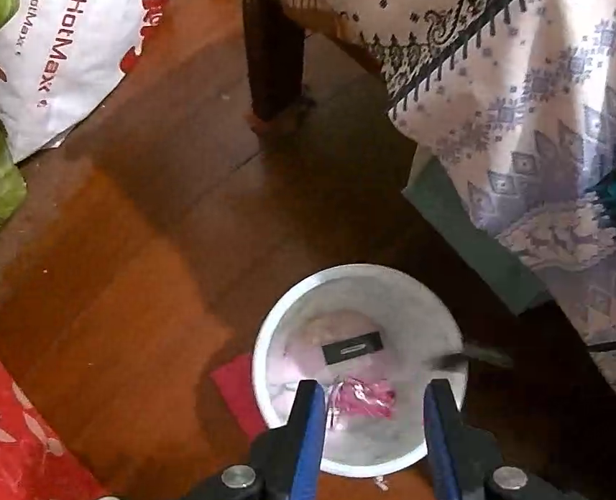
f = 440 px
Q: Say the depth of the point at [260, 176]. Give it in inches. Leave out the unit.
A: 24.3
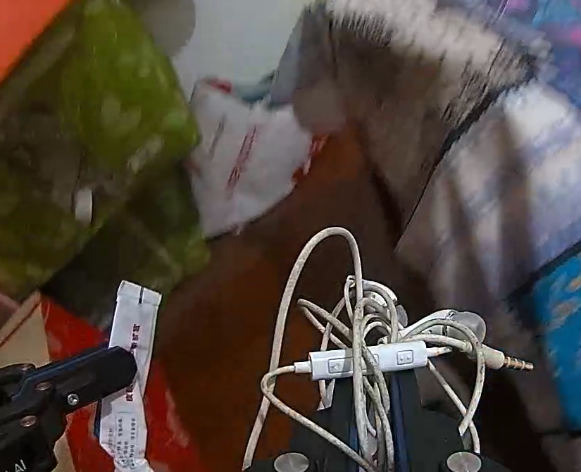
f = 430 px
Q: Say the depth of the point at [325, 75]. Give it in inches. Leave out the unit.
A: 19.8
